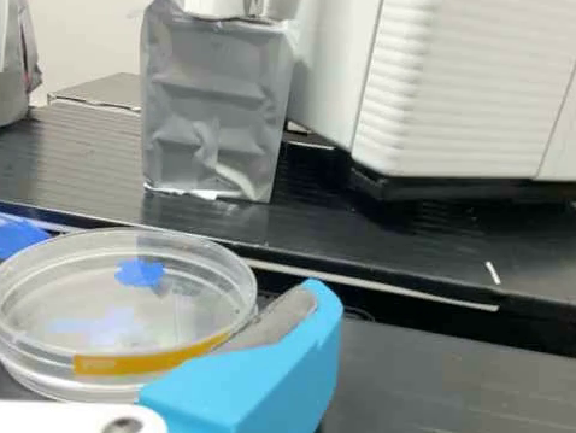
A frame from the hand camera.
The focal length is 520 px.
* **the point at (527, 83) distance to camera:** 32.9 cm
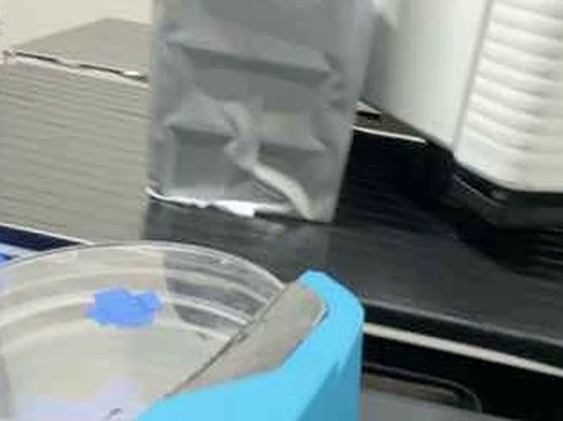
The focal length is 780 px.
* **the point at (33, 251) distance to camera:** 32.5 cm
